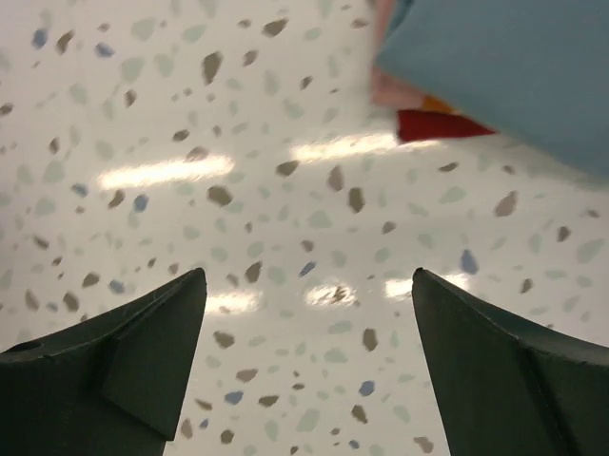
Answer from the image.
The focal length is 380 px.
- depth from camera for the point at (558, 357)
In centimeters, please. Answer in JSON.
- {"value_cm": 6.3}
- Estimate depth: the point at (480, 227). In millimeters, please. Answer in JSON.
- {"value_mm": 295}
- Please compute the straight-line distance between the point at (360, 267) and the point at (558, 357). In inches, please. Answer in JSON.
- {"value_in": 9.7}
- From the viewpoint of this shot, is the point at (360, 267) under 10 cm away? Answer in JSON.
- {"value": false}
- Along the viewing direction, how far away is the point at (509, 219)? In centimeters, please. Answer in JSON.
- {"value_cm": 29.1}
